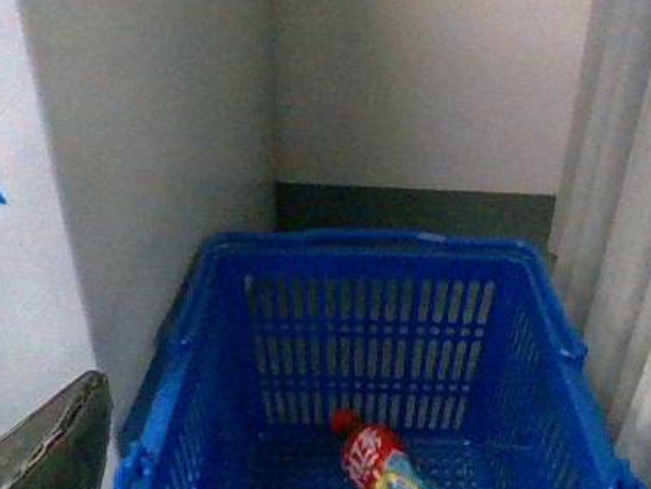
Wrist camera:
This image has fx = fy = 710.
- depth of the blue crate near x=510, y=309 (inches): 26.3
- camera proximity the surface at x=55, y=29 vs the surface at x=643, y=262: surface at x=55, y=29
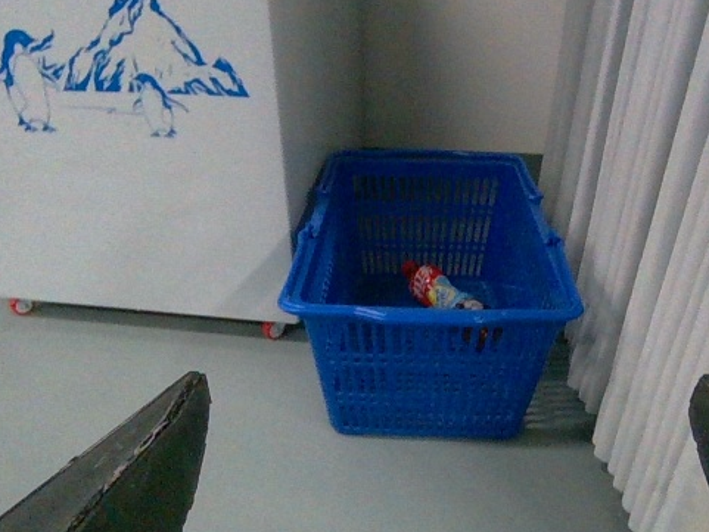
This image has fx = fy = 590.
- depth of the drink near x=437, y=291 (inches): 38.4
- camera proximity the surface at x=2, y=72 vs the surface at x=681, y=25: surface at x=681, y=25
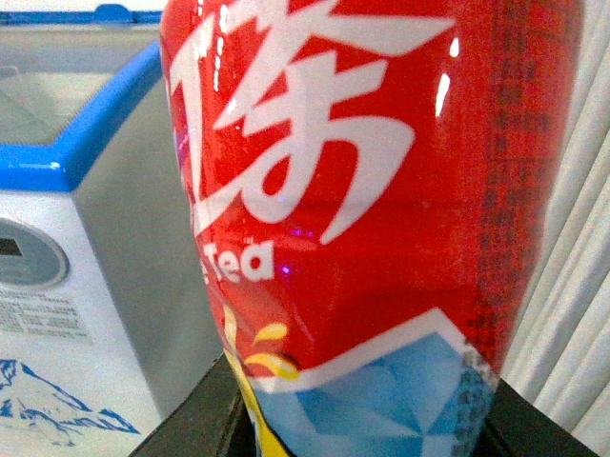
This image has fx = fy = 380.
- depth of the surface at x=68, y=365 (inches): 15.8
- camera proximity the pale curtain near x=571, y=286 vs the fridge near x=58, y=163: fridge
